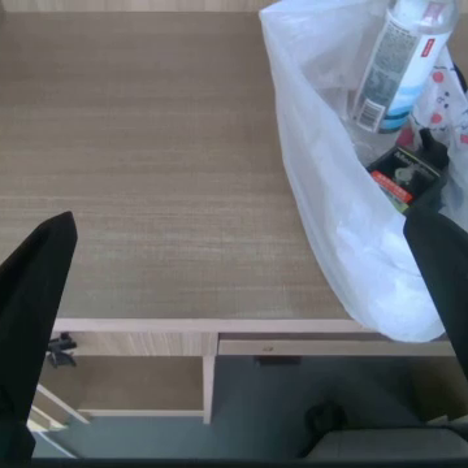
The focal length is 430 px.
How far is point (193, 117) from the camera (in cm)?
49.5
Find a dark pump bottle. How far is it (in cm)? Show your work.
Position in the image: (408, 170)
Edges: (397, 146), (440, 205)
Size in pixels = √((440 − 397)² + (205 − 146)²) = 73 px
True size ≈ 7.0 cm
Depth = focal length × true size ÷ size in pixels = 430 × 7.0 ÷ 73 = 41.2 cm
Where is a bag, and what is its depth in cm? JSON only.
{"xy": [319, 31], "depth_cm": 44.4}
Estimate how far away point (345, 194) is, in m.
0.299
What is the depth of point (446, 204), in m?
0.395
